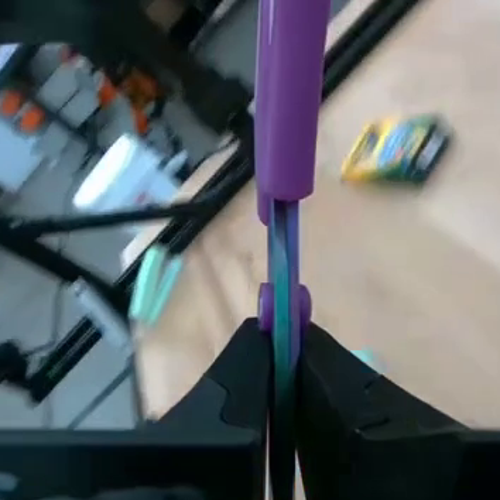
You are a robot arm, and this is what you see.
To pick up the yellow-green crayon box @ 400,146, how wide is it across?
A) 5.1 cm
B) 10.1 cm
B
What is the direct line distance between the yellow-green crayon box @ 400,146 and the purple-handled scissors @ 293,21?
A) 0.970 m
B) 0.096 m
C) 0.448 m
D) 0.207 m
C
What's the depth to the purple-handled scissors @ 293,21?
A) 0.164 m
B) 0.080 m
B
